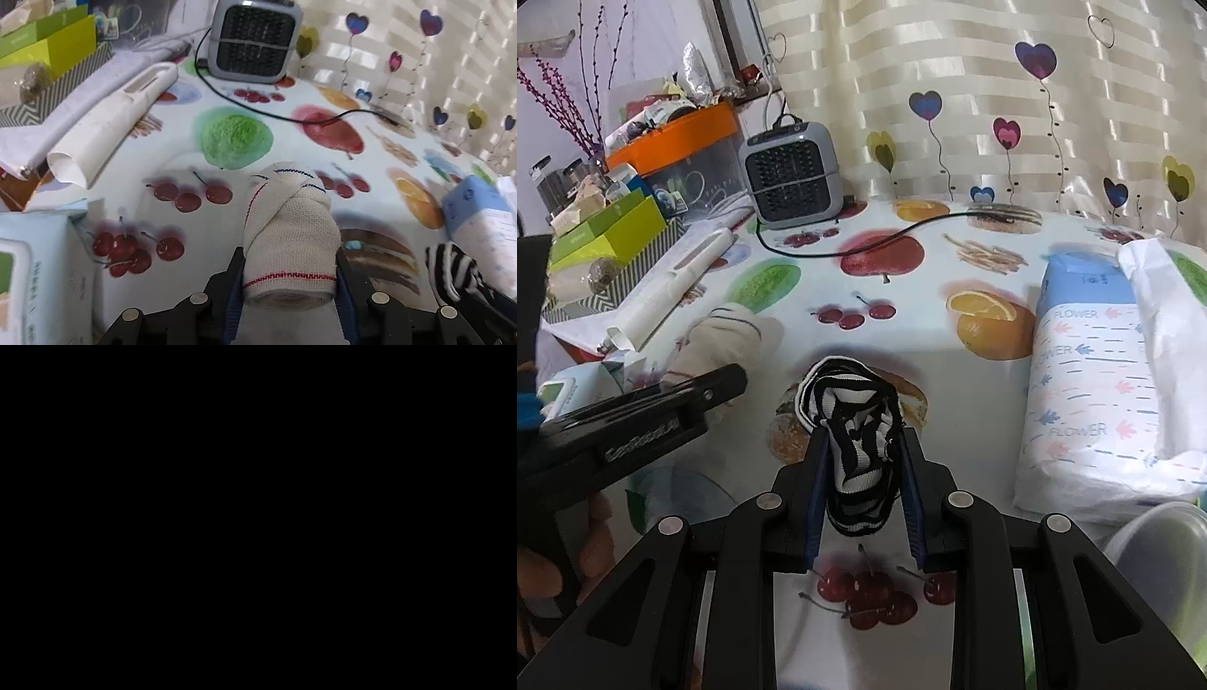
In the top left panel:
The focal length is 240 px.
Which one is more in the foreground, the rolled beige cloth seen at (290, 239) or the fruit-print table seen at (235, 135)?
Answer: rolled beige cloth
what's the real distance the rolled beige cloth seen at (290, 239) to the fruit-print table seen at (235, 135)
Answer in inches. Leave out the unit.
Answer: 6.3
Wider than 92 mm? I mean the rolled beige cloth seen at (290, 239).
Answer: no
